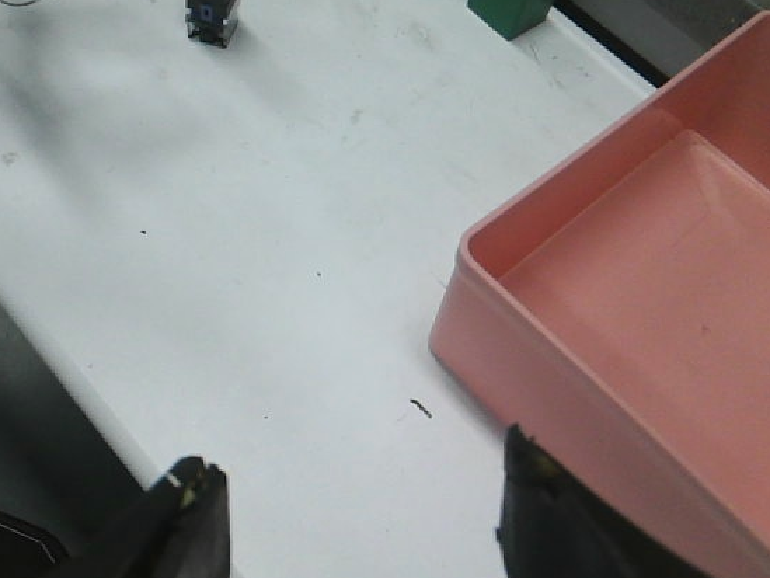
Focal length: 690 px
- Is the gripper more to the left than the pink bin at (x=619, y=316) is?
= yes
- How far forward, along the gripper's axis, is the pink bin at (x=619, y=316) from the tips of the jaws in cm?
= 31.0
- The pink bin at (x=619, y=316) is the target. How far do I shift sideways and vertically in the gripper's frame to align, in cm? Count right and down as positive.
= [16.5, 8.3]
